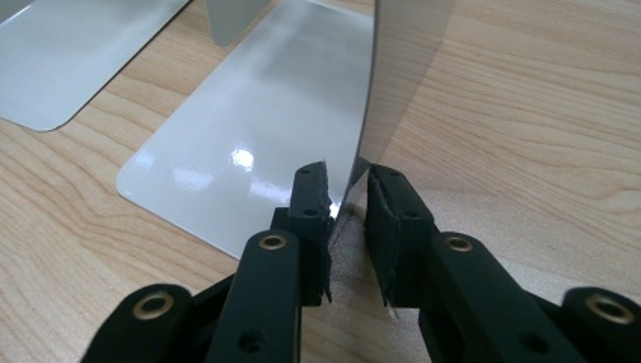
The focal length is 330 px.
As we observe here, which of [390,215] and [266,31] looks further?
[266,31]

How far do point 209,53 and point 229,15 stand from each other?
2.0cm

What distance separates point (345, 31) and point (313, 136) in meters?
0.069

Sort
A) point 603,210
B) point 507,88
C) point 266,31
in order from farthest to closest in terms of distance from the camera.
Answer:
point 266,31
point 507,88
point 603,210

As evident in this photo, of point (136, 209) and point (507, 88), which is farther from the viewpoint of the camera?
point (507, 88)

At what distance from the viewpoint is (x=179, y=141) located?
0.436 feet

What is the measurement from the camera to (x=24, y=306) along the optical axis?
10.2 cm

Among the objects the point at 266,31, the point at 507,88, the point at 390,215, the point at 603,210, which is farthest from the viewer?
the point at 266,31

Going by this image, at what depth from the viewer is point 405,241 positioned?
0.071 metres

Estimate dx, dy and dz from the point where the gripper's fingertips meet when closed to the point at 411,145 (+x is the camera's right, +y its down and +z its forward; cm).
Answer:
(2.7, -2.0, 1.6)

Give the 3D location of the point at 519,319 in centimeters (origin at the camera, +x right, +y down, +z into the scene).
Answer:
(2.9, 2.0, 4.8)

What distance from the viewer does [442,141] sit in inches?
5.10

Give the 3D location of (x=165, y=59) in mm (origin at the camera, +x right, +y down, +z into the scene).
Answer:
(-75, -59, 160)

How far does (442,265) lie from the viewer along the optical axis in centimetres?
6.3

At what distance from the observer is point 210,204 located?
0.118 meters

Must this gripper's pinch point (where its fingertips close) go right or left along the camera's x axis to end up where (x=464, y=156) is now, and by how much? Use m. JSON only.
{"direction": "right", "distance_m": 0.047}

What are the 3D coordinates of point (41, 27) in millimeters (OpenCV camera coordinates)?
(-149, -82, 175)

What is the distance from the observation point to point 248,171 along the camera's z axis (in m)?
0.125

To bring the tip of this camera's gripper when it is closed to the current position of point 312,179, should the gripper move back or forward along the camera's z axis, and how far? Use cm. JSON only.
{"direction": "back", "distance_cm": 2.4}

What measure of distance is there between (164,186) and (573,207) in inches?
5.80

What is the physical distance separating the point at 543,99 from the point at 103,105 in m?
0.192

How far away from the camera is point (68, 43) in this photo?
168 mm

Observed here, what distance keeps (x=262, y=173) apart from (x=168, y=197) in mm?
35

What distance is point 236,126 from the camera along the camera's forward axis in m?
0.136

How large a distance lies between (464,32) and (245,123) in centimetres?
11.8

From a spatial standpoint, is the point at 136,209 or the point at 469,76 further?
the point at 469,76

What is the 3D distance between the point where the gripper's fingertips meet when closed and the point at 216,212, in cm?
4.6
